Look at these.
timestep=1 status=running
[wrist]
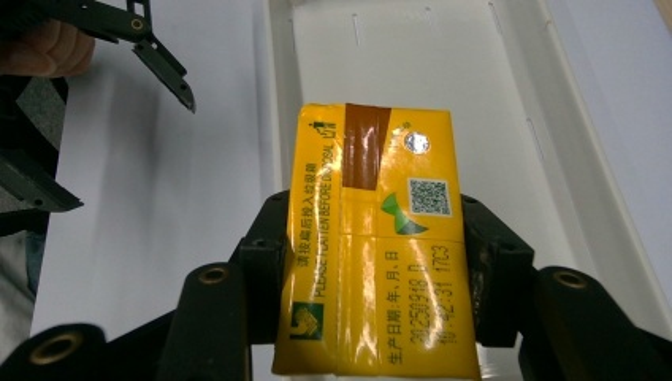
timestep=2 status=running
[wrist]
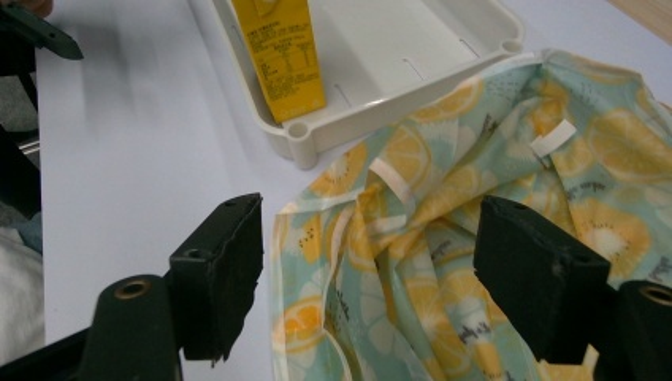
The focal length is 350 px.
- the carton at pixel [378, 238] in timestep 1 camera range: 8 centimetres
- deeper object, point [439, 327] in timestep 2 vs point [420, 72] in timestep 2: Point [420, 72] in timestep 2
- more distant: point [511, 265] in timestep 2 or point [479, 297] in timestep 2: Point [479, 297] in timestep 2
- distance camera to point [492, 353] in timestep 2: 18 centimetres
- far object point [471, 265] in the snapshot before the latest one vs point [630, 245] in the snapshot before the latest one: Point [630, 245] in the snapshot before the latest one
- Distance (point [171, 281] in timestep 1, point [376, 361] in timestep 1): 20 centimetres
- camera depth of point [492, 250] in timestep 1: 7 centimetres
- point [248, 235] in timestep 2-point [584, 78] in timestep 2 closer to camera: Point [248, 235] in timestep 2
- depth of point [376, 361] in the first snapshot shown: 7 centimetres
